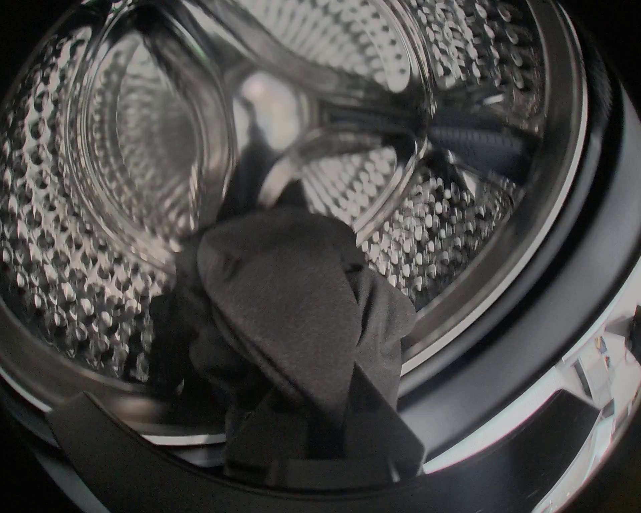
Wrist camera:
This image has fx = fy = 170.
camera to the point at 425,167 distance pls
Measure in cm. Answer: 25 centimeters
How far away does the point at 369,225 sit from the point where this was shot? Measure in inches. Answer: 13 inches
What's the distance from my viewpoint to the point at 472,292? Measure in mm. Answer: 117 millimeters
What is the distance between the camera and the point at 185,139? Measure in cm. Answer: 12 centimeters
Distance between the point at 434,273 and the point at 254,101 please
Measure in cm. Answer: 30 centimeters
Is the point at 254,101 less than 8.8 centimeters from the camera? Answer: no
